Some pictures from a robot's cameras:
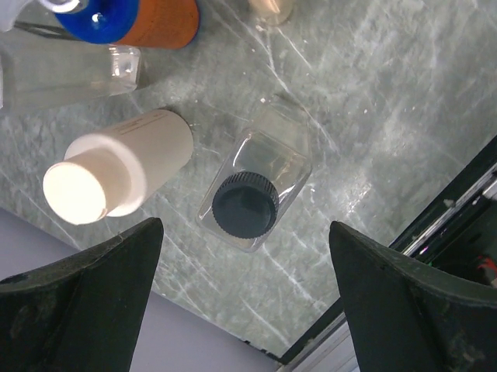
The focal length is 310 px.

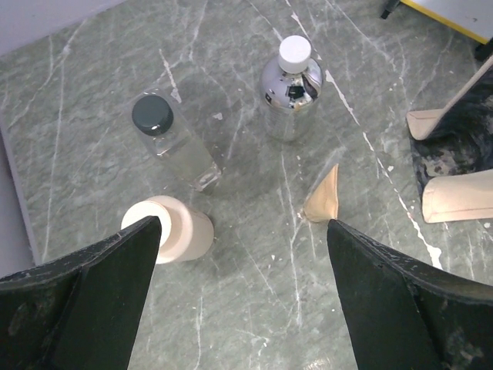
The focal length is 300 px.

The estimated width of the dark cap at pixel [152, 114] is 38 mm.
